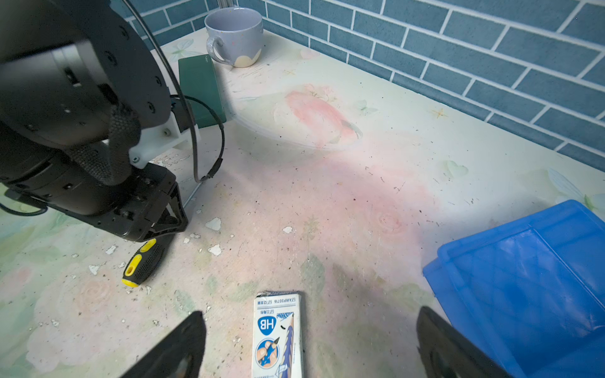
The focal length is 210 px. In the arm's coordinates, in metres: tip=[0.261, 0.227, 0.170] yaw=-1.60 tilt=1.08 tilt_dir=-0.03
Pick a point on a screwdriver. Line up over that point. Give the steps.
Screwdriver: at (146, 260)
Spot straight below the gripper: (302, 338)
Offset right in the image: about -0.181 m
Offset up in the image: about 0.067 m
Image right, in the arm's axes = (cos(yaw), sin(yaw)) = (cos(-1.60), sin(-1.60)) = (-0.029, -1.000)
Image up, in the arm's axes = (-sin(yaw), cos(yaw)) = (1.000, -0.029)
Move = offset right * image right + offset up * image up = -0.181 * (-0.029, -1.000) + 0.067 * (1.000, -0.029) = (0.072, 0.179) m
New position = tip + move = (0.261, 0.227) + (0.072, 0.179) = (0.333, 0.406) m
Distance to move = sqrt(0.072^2 + 0.179^2) = 0.193 m
Lined up already (within 0.02 m)? 0.193 >= 0.02, so no
